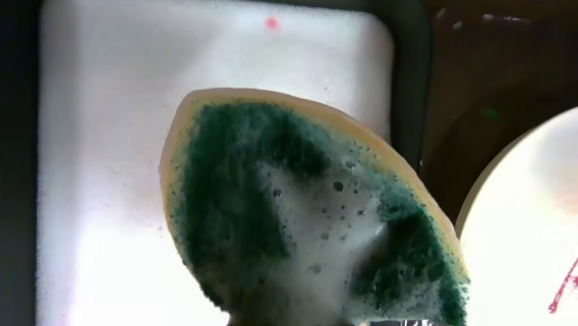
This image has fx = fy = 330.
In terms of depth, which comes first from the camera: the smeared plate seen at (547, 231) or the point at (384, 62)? The point at (384, 62)
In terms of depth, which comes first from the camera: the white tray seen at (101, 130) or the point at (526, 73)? The white tray seen at (101, 130)
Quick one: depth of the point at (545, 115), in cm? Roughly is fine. 19 centimeters
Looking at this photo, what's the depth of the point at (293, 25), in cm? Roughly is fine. 16 centimeters
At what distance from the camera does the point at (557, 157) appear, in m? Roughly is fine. 0.19 meters
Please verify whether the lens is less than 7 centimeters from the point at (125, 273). No
